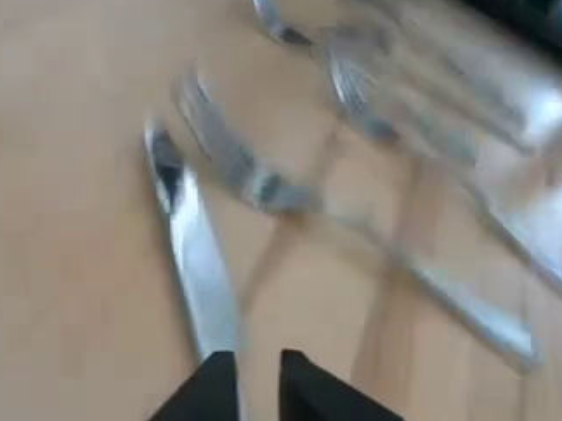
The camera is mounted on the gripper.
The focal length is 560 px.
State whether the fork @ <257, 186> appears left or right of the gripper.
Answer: Right
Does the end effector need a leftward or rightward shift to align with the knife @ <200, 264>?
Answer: Left
